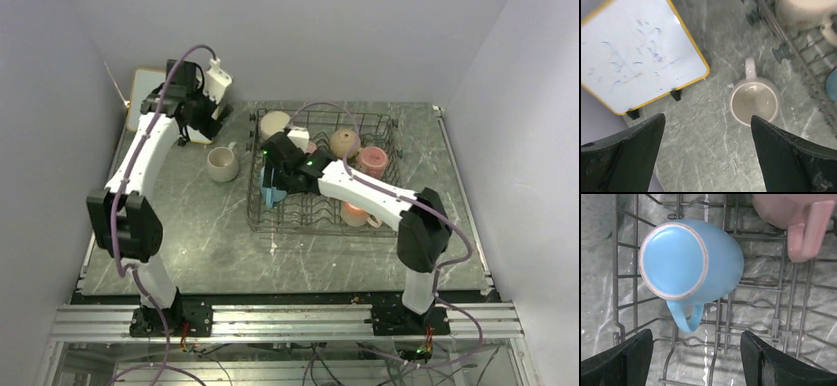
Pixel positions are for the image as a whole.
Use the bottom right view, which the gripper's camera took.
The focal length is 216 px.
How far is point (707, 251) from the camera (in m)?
0.15
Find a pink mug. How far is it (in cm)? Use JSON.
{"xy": [793, 200], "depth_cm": 16.0}
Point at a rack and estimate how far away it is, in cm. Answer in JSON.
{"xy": [783, 343], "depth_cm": 26.4}
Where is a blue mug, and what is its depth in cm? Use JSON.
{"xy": [689, 261], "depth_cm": 15.7}
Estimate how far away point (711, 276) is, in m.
0.16
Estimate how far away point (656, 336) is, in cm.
30.1
